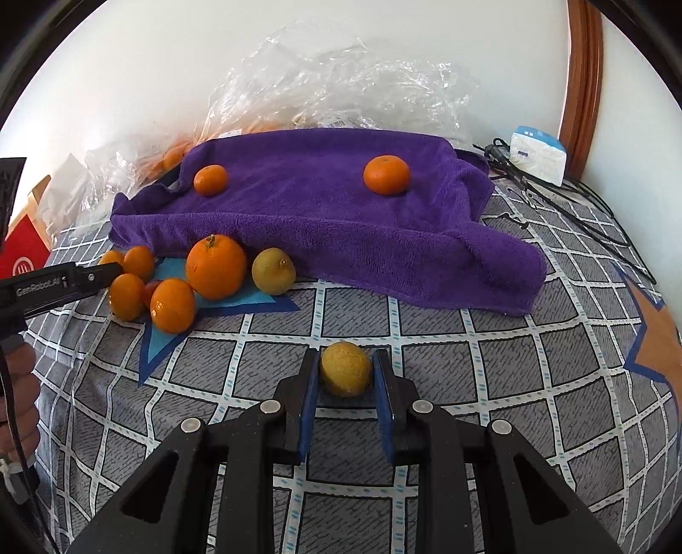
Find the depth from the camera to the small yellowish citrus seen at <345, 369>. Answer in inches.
approximately 4.2in
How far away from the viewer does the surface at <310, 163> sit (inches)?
approximately 10.9in
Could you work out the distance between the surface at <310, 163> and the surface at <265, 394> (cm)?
approximately 25.5cm
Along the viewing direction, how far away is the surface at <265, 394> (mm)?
approximately 117mm
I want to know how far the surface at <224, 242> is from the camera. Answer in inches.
approximately 5.8in
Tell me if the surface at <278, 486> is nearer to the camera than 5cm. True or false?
false
